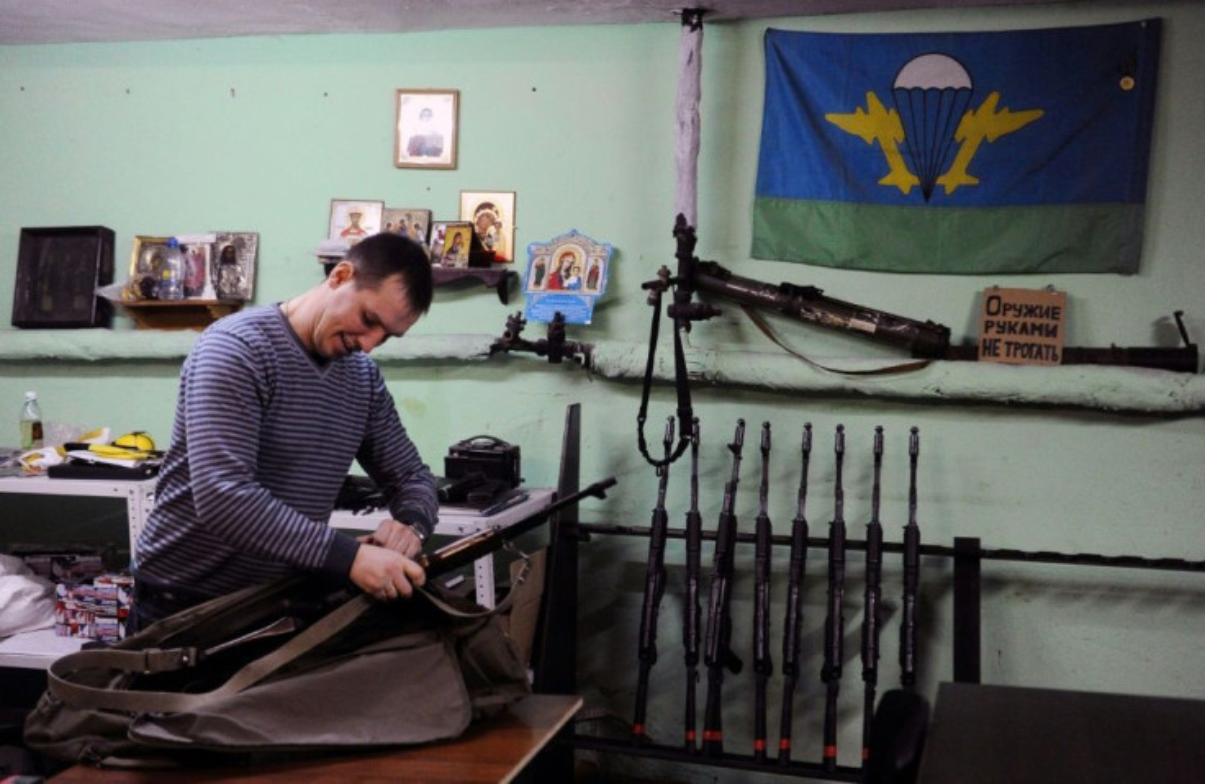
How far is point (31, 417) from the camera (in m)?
3.371
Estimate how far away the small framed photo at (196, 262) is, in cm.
338.1
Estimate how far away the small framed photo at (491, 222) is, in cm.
326.8
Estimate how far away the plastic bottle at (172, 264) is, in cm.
337.3
